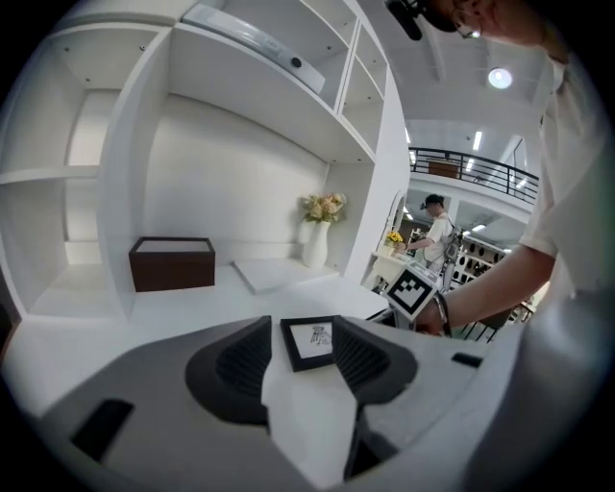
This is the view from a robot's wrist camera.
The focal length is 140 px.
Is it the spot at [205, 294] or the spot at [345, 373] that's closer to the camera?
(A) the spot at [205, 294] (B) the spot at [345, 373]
(B)
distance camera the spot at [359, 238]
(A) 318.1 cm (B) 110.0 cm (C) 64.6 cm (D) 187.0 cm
(C)
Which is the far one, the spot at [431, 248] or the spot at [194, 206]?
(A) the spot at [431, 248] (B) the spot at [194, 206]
(A)
